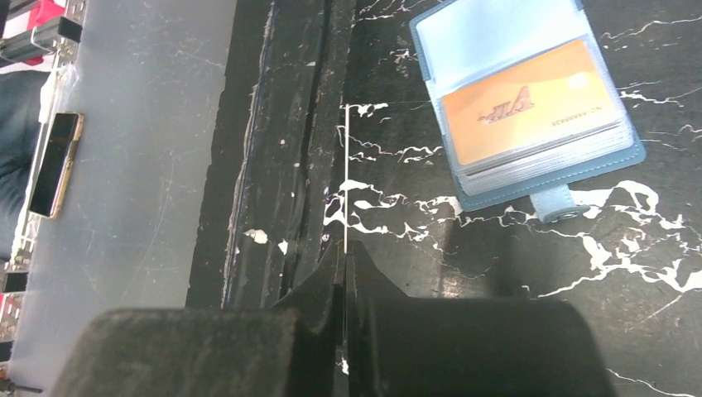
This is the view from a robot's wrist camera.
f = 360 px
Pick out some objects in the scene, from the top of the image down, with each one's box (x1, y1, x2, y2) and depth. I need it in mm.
light blue card holder: [411, 0, 646, 222]; 249 mm
orange card: [443, 40, 618, 165]; 206 mm
smartphone: [29, 112, 84, 218]; 541 mm

